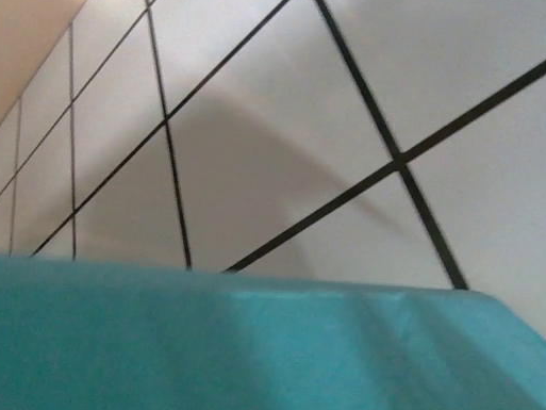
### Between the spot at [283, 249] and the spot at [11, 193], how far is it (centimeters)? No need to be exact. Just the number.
32

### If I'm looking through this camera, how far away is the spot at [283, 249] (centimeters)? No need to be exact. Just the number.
15

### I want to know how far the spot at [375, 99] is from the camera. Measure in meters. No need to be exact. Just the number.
0.14

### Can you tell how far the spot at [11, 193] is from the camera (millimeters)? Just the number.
369

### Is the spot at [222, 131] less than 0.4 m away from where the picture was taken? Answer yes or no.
yes

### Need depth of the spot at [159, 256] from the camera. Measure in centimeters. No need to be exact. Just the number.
20

